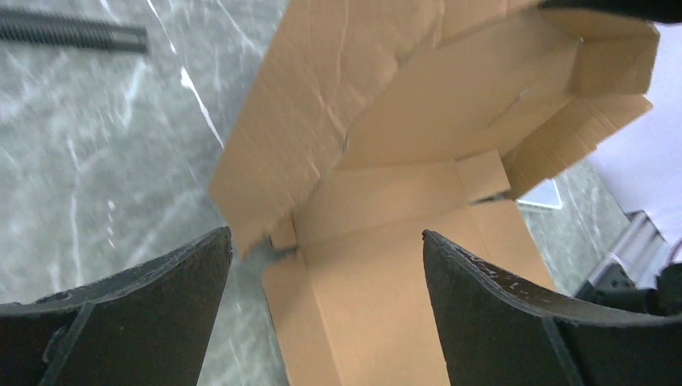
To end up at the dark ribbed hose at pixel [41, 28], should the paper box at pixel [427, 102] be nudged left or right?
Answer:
left
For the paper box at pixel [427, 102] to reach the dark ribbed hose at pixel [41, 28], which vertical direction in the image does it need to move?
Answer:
up
